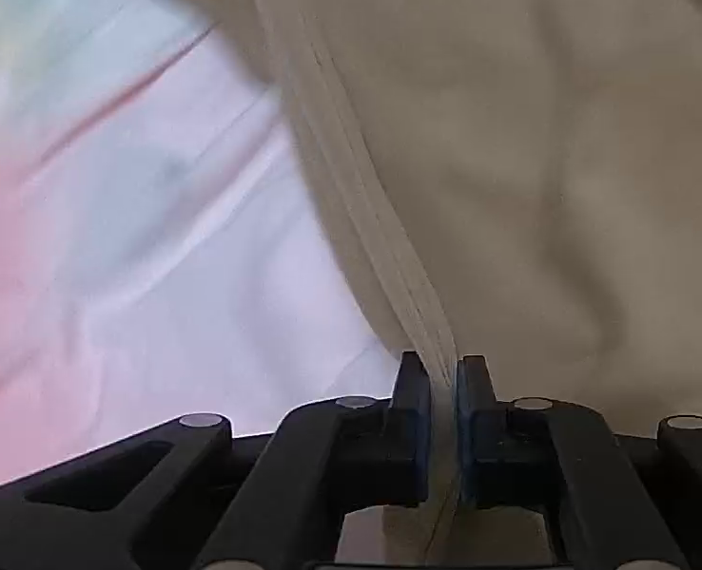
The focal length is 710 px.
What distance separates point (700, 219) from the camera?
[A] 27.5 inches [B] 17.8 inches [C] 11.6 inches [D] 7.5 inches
[D] 7.5 inches
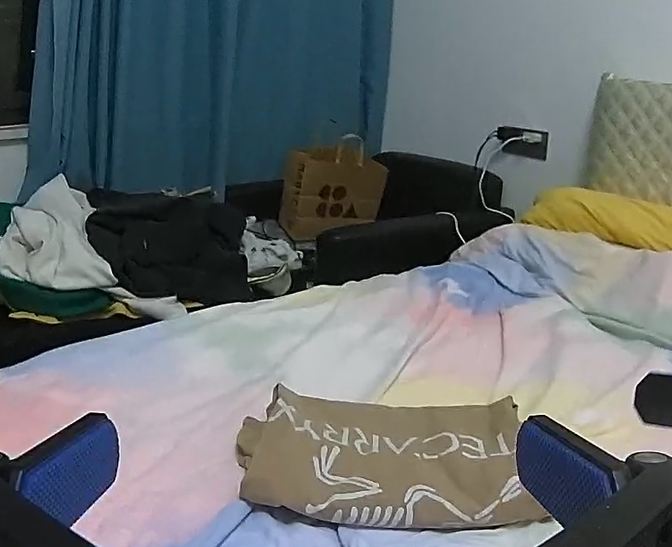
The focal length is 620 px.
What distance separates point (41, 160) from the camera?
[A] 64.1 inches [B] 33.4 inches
[A] 64.1 inches
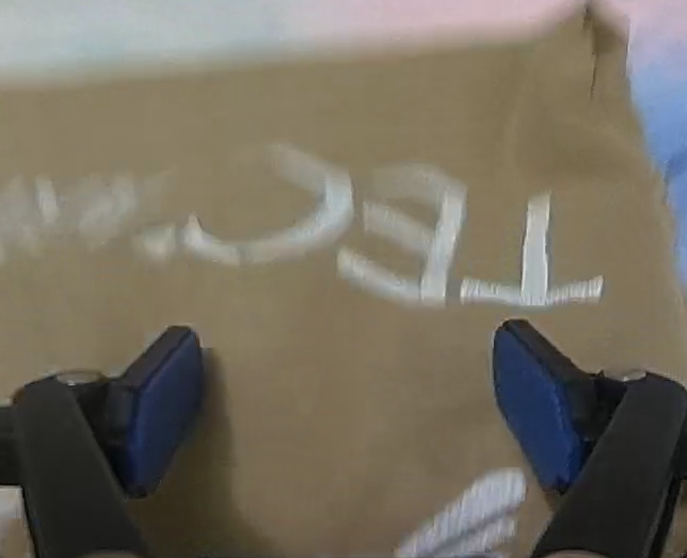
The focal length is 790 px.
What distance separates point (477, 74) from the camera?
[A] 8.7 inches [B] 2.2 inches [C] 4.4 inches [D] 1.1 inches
[A] 8.7 inches
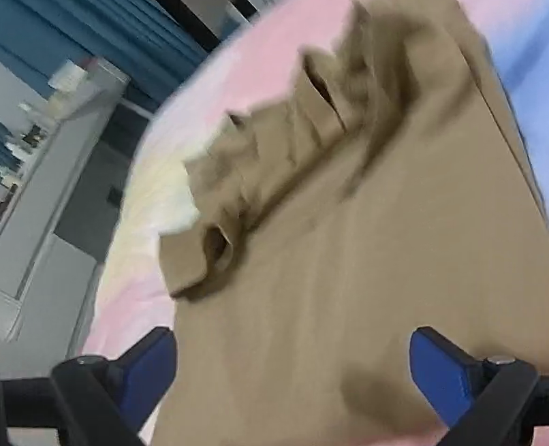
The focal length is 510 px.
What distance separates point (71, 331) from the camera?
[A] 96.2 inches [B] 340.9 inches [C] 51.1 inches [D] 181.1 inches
[C] 51.1 inches
